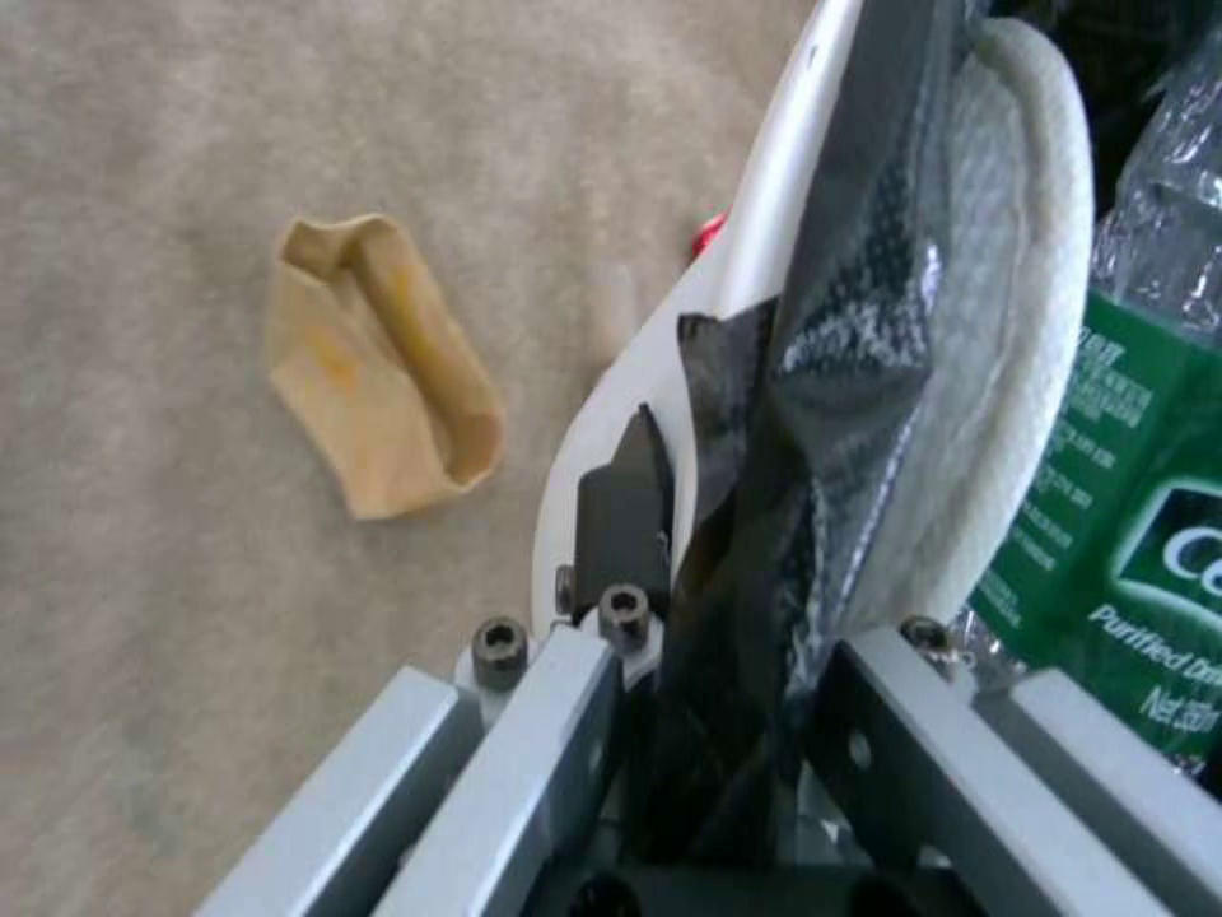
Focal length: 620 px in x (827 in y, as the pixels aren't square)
distance camera to the tan paper bag - 437 mm
